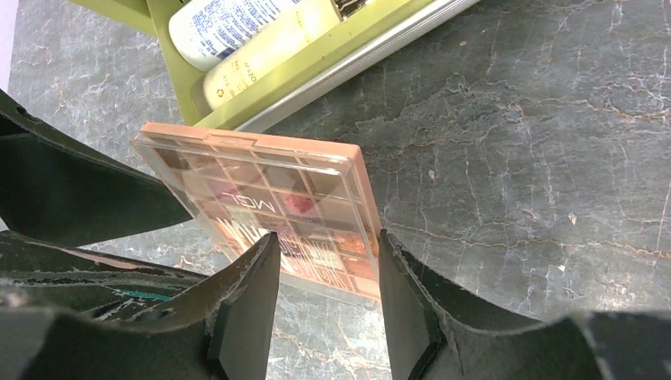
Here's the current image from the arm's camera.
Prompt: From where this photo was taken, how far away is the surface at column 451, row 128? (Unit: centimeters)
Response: Around 21.7 centimeters.

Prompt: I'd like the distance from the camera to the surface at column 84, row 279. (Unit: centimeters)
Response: Around 11.2 centimeters.

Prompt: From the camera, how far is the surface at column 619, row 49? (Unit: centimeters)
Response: Around 17.9 centimeters.

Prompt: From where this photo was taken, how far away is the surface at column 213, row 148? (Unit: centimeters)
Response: Around 14.3 centimeters.

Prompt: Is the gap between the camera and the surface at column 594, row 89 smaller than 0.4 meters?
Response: Yep.

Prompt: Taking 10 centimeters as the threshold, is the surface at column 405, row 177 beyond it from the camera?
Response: Yep.

